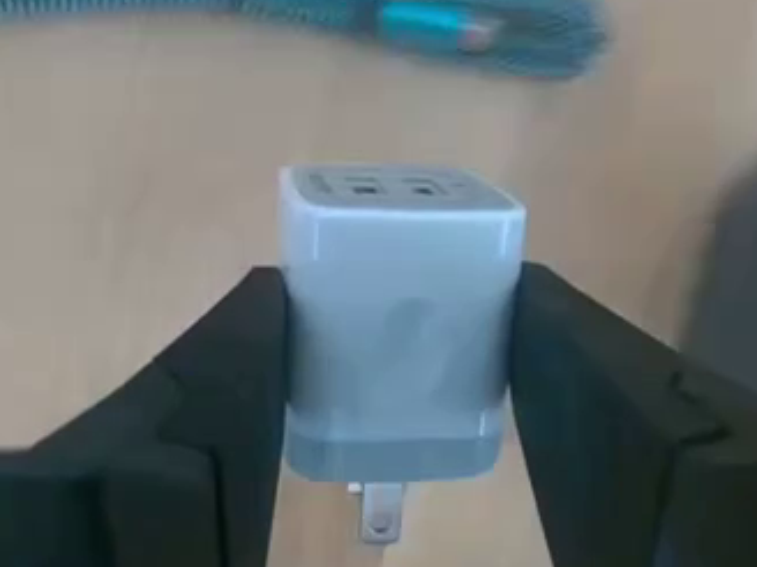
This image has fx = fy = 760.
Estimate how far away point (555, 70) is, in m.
0.17
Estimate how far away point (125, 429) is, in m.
0.06
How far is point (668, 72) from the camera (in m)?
0.18
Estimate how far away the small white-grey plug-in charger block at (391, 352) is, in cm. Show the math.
True size ≈ 2.7 cm
Endpoints: (294, 352), (506, 352)
Size in pixels = 506 - 294 = 212 px
Depth = focal length · true size / size in pixels = 760 · 2.7 / 212 = 9.7 cm
